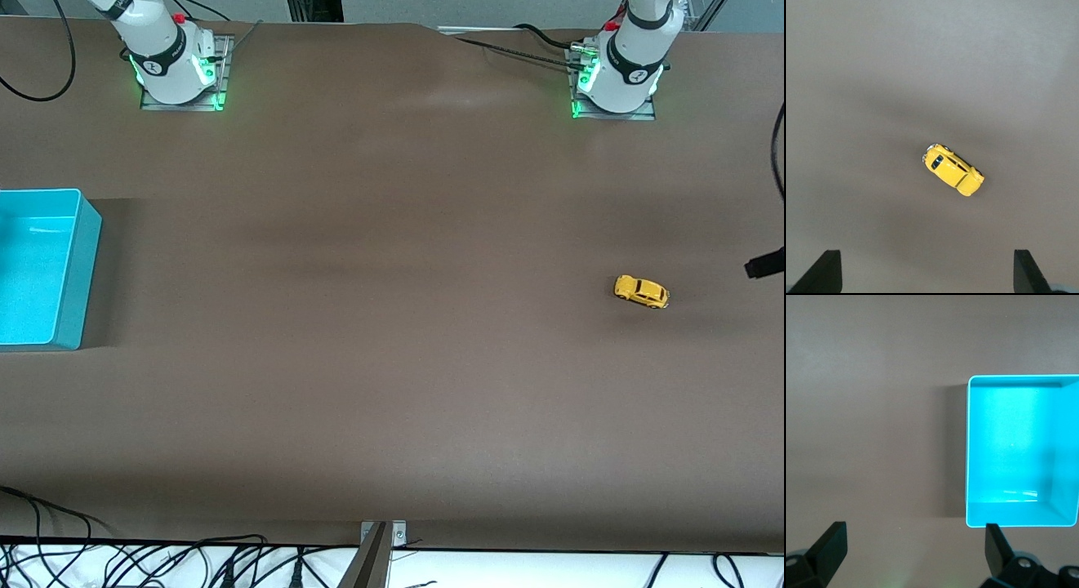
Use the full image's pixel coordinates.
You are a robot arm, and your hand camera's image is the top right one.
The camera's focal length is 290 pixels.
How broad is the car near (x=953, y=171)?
0.048 m
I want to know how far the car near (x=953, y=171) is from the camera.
0.468 m
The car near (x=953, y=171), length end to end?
0.107 m
